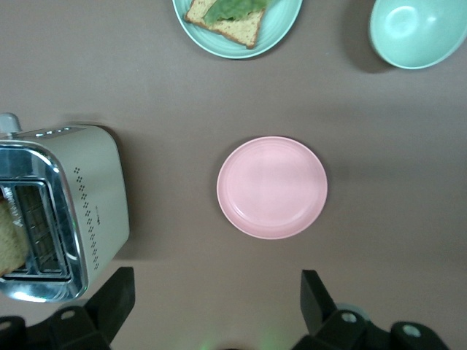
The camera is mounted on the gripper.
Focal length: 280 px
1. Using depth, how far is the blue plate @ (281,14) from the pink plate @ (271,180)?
approximately 275 mm
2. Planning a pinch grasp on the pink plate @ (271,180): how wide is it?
approximately 200 mm
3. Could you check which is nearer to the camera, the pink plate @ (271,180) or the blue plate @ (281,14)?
the blue plate
